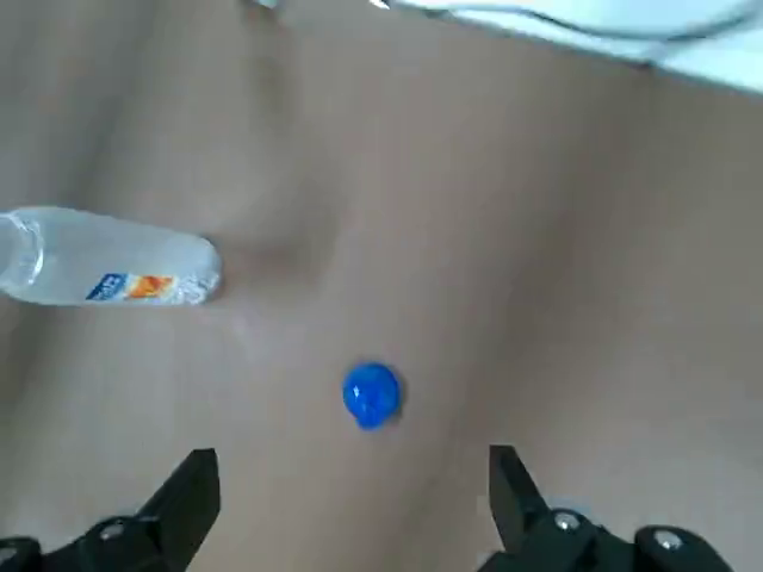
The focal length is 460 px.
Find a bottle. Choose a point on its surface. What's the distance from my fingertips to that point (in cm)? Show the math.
Where the fingertips would meet: at (357, 449), depth ≈ 15.6 cm
Bottle: at (64, 256), depth ≈ 38.7 cm
Forward = object depth − fingertip depth = 38.7 − 15.6 = 23.1 cm
Right of the fingertips ≈ -26.0 cm
Down from the fingertips ≈ -8.1 cm
Straight-line distance = √(forward² + right² + down²) = √(23.1² + (-26.0)² + (-8.1)²) = 35.7 cm
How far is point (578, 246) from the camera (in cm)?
47.1
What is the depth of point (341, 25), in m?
0.553
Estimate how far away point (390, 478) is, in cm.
51.7
